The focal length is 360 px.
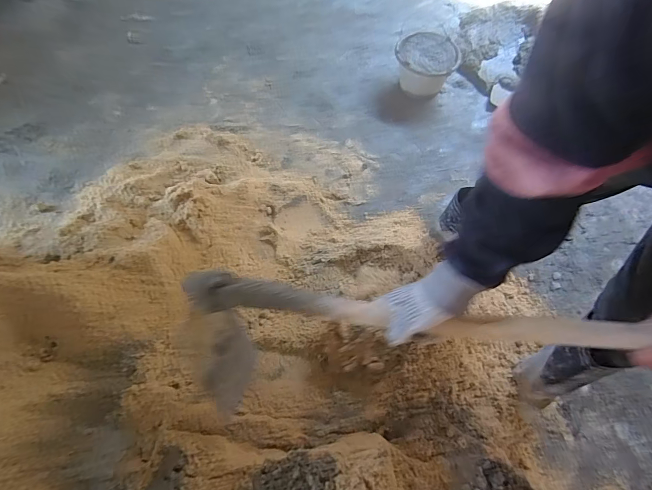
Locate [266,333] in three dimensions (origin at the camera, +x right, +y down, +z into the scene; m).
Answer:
(-0.160, 0.239, 0.968)

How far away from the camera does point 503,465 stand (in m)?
0.729

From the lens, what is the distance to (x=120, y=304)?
0.813 meters

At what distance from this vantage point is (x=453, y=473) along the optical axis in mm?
694

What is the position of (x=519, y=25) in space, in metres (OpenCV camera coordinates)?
(0.856, -0.972, 1.589)

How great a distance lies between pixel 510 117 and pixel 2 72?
209.3cm

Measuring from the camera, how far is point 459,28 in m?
1.669

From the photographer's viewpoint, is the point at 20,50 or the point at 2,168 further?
the point at 20,50

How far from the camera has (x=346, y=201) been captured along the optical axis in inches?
49.18

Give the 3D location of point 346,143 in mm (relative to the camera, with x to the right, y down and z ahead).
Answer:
(78, -390, 1380)

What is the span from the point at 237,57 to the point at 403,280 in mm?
1291

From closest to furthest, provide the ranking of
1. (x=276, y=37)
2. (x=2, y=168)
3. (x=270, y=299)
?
(x=270, y=299)
(x=2, y=168)
(x=276, y=37)

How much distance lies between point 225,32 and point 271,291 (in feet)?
5.280

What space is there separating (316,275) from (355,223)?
0.826ft

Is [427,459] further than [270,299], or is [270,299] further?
[427,459]

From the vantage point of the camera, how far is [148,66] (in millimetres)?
1629

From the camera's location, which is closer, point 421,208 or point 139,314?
point 139,314

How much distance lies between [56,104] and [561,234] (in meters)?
1.869

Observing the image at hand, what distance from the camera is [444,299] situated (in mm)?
457

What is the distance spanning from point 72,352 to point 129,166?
725 mm

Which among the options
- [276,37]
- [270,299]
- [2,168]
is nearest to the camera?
[270,299]

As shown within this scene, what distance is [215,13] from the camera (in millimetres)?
1782

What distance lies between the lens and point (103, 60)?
1.661 m
